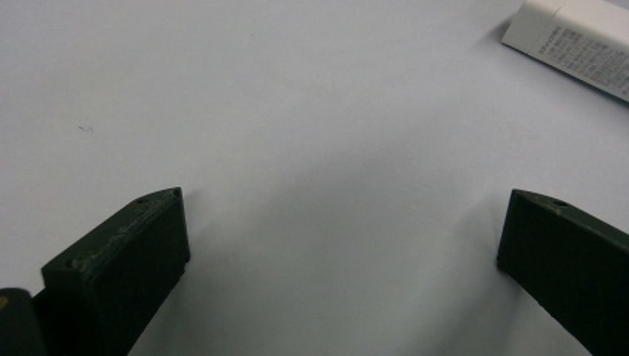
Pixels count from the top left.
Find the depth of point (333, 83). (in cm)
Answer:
12.8 centimetres
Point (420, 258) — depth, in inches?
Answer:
3.8 inches
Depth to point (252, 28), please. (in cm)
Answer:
14.4 centimetres
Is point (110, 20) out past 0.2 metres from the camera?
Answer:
no
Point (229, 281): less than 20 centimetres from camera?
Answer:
yes
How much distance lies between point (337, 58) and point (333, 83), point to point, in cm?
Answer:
1.4 centimetres
